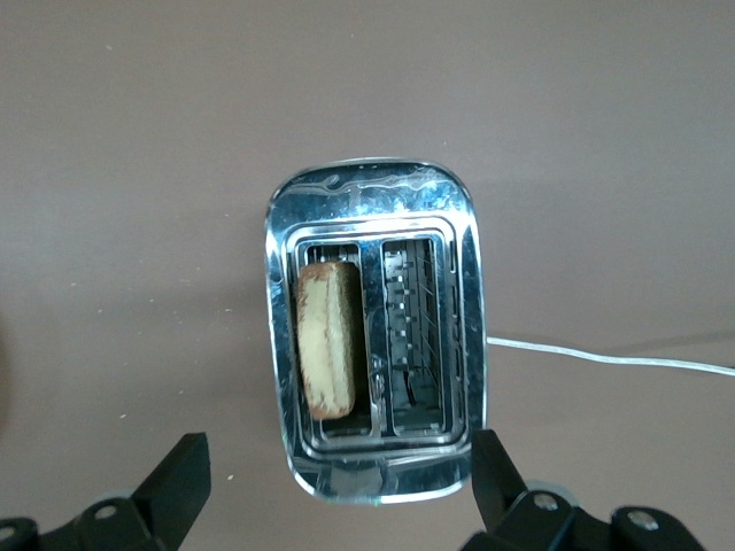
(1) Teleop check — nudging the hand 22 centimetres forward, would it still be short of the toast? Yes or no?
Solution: no
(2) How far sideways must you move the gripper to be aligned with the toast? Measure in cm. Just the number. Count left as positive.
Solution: +1.3
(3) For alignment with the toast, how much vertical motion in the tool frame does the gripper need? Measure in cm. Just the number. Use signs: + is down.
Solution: -0.8
